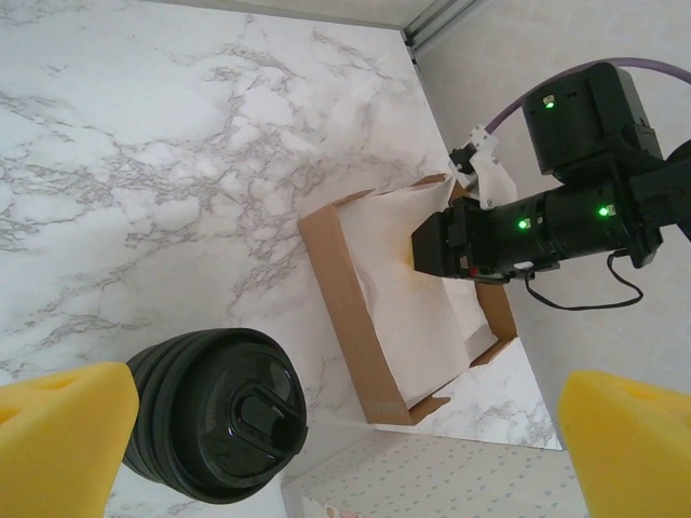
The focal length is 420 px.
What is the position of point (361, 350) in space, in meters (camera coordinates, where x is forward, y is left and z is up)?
(0.377, -0.015, -0.083)

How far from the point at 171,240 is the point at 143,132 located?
89 mm

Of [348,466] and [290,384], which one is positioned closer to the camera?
[290,384]

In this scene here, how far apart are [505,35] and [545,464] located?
1.768ft

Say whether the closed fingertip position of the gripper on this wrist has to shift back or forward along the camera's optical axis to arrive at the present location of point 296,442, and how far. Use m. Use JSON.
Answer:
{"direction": "forward", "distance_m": 0.136}

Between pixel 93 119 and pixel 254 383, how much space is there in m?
0.236

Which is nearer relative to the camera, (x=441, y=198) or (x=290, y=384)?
(x=290, y=384)

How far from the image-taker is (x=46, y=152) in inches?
11.28

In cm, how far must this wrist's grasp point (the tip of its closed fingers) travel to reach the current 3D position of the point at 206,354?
13.9

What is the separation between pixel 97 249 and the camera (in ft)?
0.957

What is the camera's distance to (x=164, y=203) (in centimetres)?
32.9

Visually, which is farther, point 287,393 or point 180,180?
point 180,180

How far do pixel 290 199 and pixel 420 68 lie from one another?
40.3 cm

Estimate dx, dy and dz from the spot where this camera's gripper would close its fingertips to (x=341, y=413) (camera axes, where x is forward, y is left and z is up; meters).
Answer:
(0.288, 0.003, -0.113)

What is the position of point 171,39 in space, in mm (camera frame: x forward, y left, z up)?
(366, 151, 190)

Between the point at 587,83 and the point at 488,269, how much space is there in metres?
0.151

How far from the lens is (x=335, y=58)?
49.3cm

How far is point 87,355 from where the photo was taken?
274mm

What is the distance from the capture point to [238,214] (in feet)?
1.203

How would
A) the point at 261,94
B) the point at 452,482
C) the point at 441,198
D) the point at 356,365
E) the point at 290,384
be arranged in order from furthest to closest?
1. the point at 441,198
2. the point at 261,94
3. the point at 356,365
4. the point at 452,482
5. the point at 290,384

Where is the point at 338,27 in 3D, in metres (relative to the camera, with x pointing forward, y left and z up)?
(0.511, 0.007, 0.279)

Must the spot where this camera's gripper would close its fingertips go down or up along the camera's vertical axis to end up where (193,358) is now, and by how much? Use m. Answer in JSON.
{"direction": "down", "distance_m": 0.021}

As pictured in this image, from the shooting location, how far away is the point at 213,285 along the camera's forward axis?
1.108 feet

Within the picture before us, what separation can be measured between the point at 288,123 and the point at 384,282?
0.186 m

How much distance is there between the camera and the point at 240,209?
0.369 m

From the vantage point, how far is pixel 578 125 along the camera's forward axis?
0.281m

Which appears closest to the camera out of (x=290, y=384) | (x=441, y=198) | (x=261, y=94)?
(x=290, y=384)
